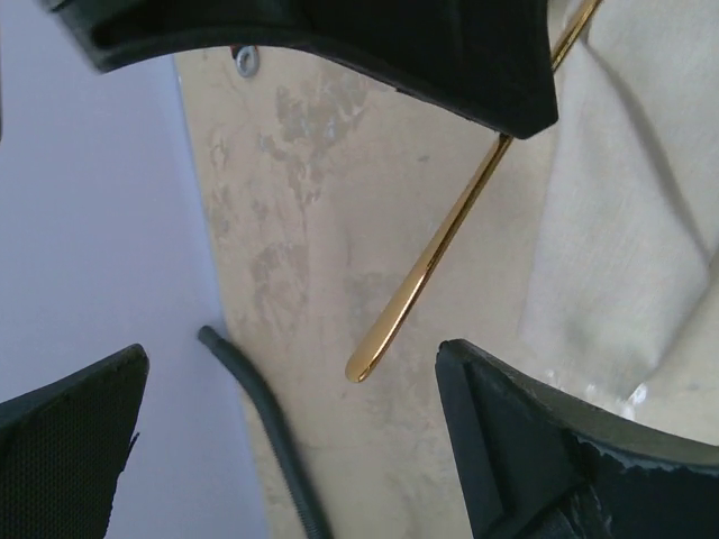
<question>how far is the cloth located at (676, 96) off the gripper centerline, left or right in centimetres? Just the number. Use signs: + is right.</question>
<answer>+19.1</answer>
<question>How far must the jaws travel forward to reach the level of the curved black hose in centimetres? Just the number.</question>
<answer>7.1</answer>
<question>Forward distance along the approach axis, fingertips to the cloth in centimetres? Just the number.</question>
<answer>15.4</answer>
